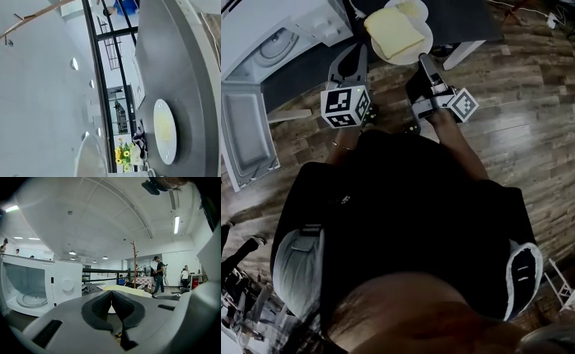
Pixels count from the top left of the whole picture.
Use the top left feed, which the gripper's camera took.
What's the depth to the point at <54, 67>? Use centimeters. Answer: Roughly 498.7 cm.
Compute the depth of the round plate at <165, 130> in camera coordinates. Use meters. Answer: I'd say 0.287 m.
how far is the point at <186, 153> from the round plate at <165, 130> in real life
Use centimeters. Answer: approx 10.2 cm
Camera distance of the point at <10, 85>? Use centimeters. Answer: 271.9 cm from the camera.
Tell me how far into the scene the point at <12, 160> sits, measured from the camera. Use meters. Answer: 2.037 m, roughly.
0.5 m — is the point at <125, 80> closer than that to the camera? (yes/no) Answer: No
